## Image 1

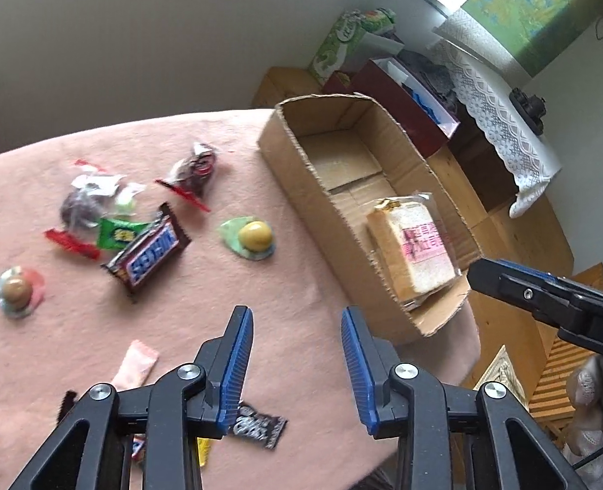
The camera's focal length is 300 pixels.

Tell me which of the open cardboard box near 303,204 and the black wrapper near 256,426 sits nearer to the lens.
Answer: the black wrapper
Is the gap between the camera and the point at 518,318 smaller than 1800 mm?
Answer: yes
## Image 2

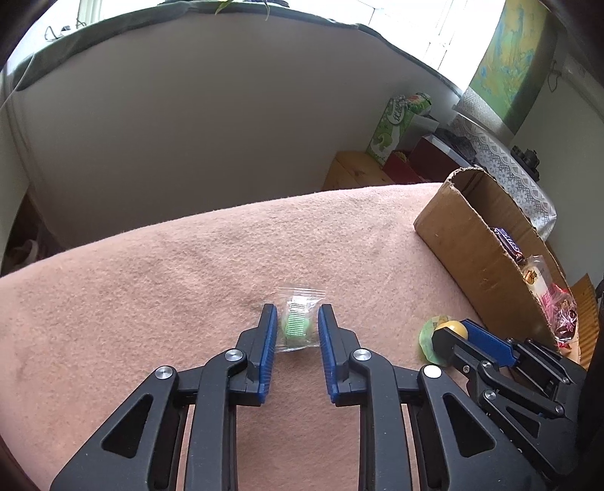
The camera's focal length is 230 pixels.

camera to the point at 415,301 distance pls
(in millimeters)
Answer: 157 mm
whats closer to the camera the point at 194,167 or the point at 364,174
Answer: the point at 194,167
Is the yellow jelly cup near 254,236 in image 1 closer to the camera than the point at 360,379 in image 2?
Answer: no
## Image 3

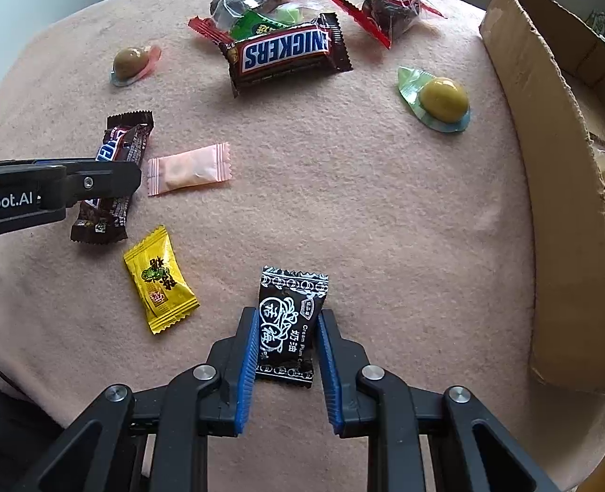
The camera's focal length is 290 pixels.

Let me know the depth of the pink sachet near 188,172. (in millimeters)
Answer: 143 mm
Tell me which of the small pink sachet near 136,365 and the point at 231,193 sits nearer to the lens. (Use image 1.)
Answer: the small pink sachet near 136,365
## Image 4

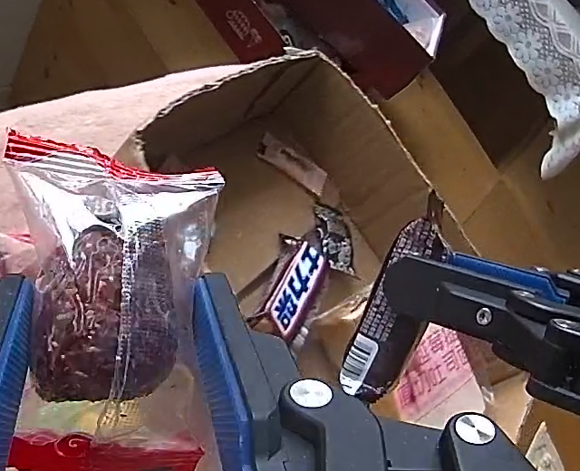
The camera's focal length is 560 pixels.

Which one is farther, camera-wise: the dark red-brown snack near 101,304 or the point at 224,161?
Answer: the point at 224,161
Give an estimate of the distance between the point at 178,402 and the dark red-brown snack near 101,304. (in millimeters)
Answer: 32 mm
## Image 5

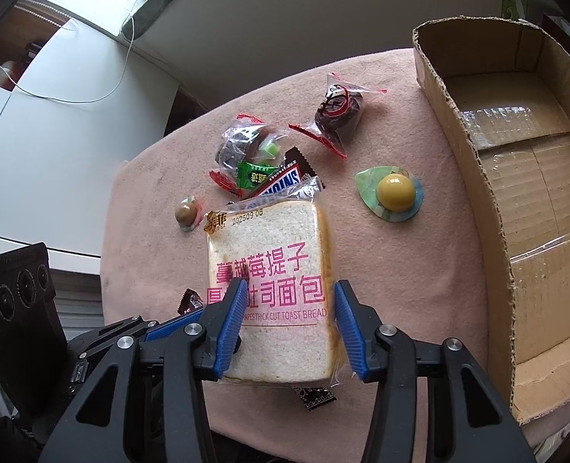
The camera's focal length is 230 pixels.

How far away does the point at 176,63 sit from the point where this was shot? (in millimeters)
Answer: 558 mm
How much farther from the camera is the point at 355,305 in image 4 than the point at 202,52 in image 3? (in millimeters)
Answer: 130 mm
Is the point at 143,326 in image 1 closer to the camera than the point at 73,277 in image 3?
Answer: no
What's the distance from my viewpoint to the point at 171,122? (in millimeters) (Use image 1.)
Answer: 285 mm
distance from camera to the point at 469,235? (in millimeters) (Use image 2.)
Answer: 148 mm
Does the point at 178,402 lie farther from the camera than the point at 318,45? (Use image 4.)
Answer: no
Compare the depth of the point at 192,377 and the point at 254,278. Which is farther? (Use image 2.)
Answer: the point at 254,278
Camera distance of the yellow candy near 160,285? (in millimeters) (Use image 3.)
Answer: 124 mm
